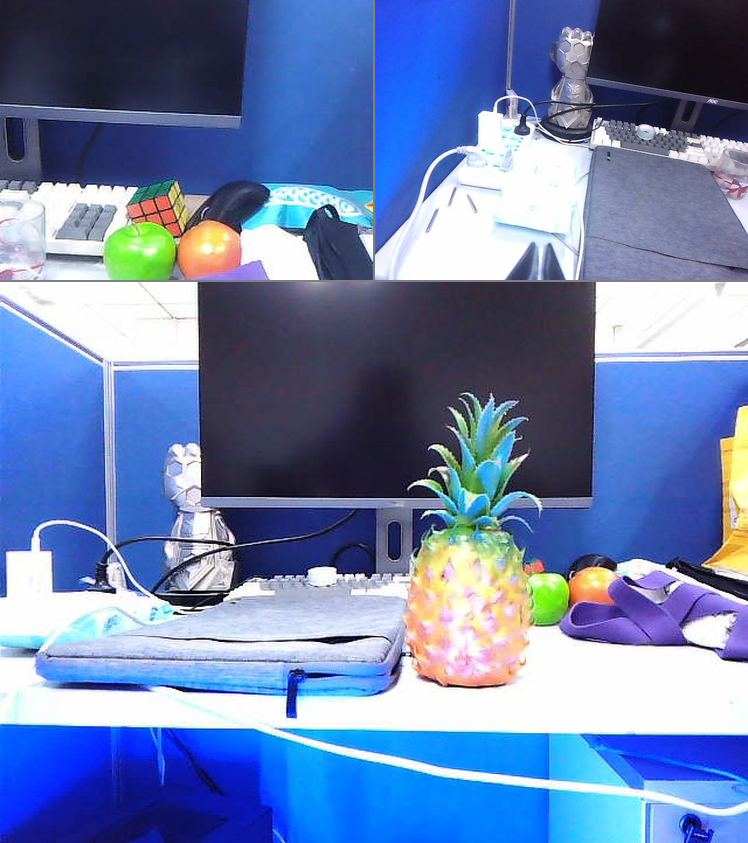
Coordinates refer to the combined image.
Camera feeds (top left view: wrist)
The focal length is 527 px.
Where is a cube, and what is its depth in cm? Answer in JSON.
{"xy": [156, 208], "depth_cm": 65.5}
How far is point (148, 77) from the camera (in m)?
0.631
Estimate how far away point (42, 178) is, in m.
0.777
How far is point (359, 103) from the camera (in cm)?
77.4
